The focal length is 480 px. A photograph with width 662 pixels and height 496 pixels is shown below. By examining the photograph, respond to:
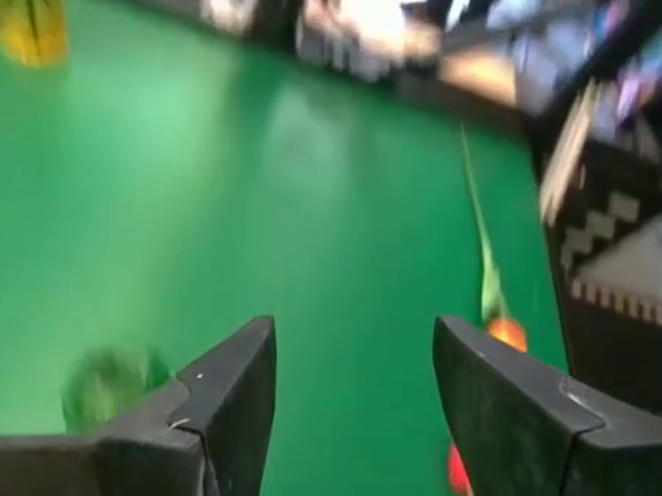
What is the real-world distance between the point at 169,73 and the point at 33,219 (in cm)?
22.1

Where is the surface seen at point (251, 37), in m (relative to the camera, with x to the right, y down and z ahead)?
(-0.095, -0.249, 0.568)

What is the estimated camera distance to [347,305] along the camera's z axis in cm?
41.1

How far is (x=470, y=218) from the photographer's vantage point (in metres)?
0.530

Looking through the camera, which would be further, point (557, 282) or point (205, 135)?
point (557, 282)

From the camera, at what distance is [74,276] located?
0.344m

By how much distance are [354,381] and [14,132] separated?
351 mm

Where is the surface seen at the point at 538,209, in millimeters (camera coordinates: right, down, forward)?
(246, -46, 581)

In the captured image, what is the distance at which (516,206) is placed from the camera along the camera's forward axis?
57.0 centimetres

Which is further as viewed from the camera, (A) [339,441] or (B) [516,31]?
(B) [516,31]

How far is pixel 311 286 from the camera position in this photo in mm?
410

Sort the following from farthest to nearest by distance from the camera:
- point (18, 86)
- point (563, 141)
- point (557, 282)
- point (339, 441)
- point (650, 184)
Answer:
point (650, 184) → point (563, 141) → point (557, 282) → point (18, 86) → point (339, 441)

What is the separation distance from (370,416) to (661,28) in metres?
0.484

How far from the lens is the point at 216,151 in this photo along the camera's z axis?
46.0 cm

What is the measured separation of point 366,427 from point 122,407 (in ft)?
0.601

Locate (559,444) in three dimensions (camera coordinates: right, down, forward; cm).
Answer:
(2.9, 2.5, 6.2)

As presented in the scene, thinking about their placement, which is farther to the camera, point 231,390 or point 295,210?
point 295,210

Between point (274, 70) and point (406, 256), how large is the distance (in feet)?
0.891

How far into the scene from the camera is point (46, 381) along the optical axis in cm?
30.0

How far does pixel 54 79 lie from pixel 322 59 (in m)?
0.292

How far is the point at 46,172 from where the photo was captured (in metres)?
0.384

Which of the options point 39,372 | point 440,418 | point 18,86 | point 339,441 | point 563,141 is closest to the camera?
point 39,372

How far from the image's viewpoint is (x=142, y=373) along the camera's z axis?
263 millimetres
